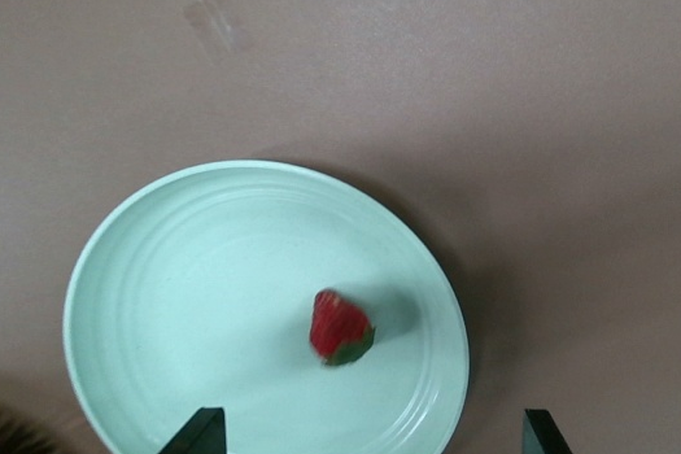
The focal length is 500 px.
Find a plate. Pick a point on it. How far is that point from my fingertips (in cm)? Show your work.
Where the fingertips would meet: at (375, 420), depth ~ 16.4 cm
Plate: at (130, 252), depth ~ 24.6 cm
Ahead = object depth - fingertip depth = 24.6 - 16.4 = 8.2 cm
Right of the fingertips ~ -12.6 cm
Down from the fingertips ~ -5.1 cm
Total distance = sqrt(ahead**2 + right**2 + down**2) = sqrt(8.2**2 + (-12.6)**2 + (-5.1)**2) = 15.9 cm
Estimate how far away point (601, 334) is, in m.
0.26
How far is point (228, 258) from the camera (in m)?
0.25
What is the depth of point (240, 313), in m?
0.26
